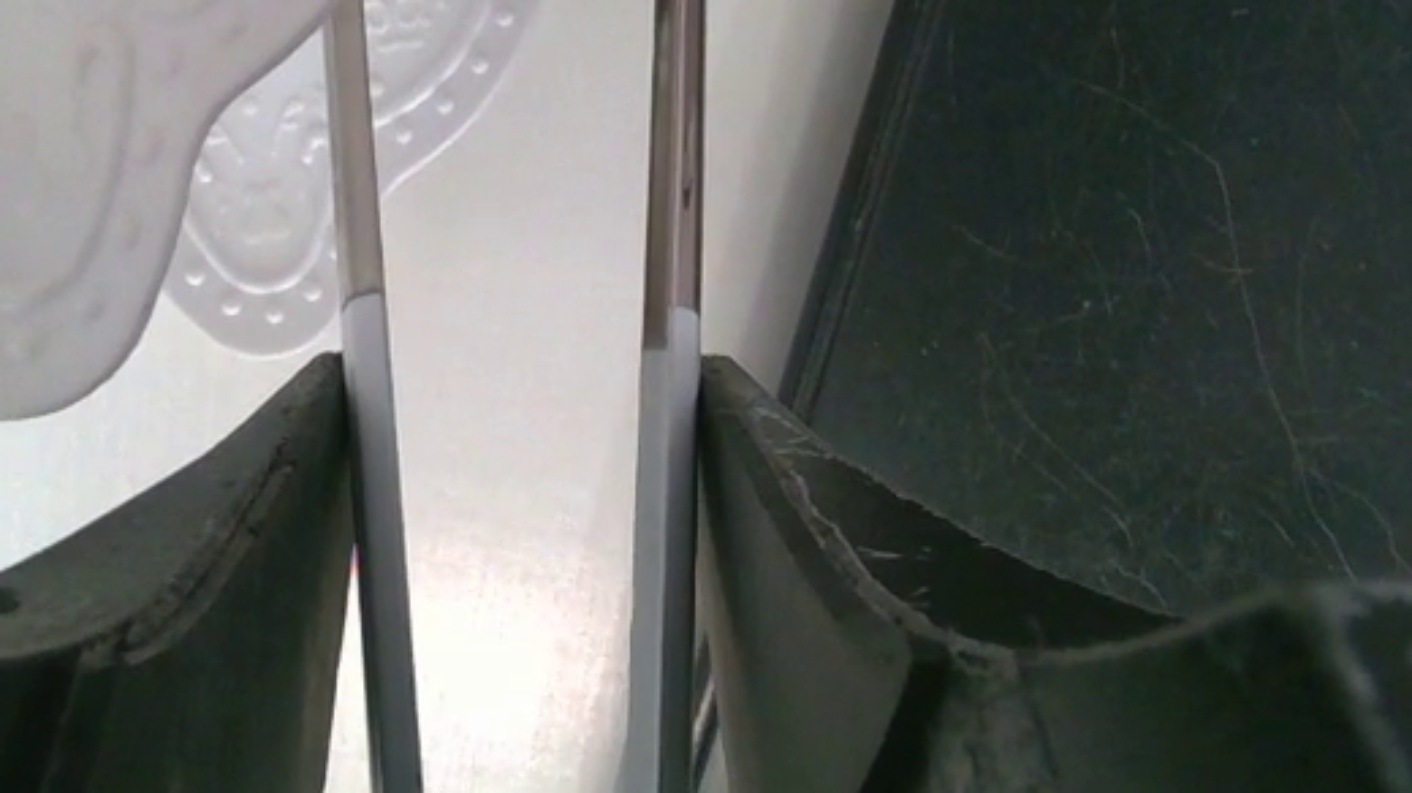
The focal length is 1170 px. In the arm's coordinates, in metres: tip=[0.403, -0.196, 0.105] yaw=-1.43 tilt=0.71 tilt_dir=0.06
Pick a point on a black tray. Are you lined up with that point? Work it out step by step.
Black tray: at (1247, 308)
Where the gripper would land if lowered vertically: (500, 253)
Offset right in the image ~ 0.162 m
Offset up in the image ~ -0.014 m
Image right, in the arm's axes = (cos(yaw), sin(yaw)) = (cos(-1.43), sin(-1.43)) = (0.140, -0.990)
Image up, in the arm's axes = (-sin(yaw), cos(yaw)) = (0.990, 0.140)
Move = offset right * image right + offset up * image up = 0.162 * (0.140, -0.990) + (-0.014) * (0.990, 0.140) = (0.009, -0.162) m
New position = tip + move = (0.403, -0.196) + (0.009, -0.162) = (0.412, -0.358) m
Length of the move = sqrt(0.009**2 + (-0.162)**2) = 0.162 m
Lined up (within 0.02 m)? 0.162 >= 0.02, so no
